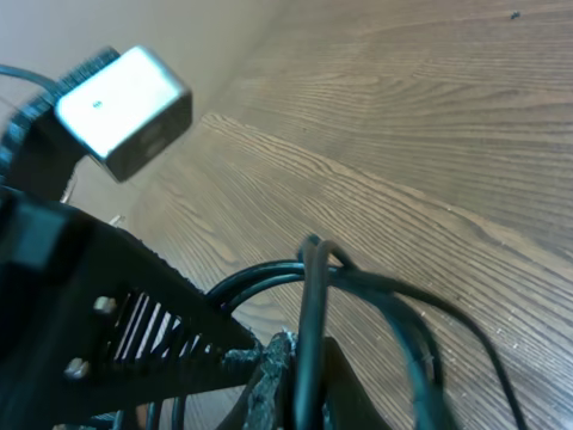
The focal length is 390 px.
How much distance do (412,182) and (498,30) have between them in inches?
7.30

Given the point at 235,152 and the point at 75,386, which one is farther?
the point at 235,152

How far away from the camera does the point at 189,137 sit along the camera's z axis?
33.42 inches

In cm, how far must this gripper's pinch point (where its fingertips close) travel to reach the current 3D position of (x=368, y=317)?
22.2

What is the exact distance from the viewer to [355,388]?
6.6 cm

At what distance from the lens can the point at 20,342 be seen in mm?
121

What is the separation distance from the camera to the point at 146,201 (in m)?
0.82

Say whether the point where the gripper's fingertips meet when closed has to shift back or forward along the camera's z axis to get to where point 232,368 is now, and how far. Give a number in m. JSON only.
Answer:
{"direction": "forward", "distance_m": 0.058}

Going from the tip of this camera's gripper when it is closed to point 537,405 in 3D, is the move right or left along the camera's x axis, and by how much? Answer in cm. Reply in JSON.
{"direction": "right", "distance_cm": 13.0}

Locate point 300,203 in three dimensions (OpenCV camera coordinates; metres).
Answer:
(0.017, -0.013, 0.445)

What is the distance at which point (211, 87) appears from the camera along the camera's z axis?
0.87 m

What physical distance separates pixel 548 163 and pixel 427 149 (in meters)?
0.11

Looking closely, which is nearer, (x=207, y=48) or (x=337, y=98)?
(x=337, y=98)

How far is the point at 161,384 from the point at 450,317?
0.20 metres

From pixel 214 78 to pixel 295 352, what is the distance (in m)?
0.87

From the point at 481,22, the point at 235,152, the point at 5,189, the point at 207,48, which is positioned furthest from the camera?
the point at 207,48

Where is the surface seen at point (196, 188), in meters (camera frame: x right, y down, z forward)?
(-0.152, -0.046, 0.675)

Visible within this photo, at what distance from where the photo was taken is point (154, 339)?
0.473 feet

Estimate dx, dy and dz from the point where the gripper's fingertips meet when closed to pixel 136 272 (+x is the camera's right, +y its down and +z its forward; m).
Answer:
(-0.058, -0.015, 0.042)

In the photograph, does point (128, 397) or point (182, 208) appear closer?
point (128, 397)

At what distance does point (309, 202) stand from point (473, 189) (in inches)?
7.21

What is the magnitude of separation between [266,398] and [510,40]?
412mm

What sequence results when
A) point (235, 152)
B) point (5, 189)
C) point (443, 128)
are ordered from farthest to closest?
point (235, 152), point (443, 128), point (5, 189)

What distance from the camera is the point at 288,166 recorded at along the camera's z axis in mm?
505

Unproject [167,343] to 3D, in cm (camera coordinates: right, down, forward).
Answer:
(-4.3, 4.7, 14.5)

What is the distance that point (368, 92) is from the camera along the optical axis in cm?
46.9

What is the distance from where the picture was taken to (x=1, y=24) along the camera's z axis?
67.7 centimetres
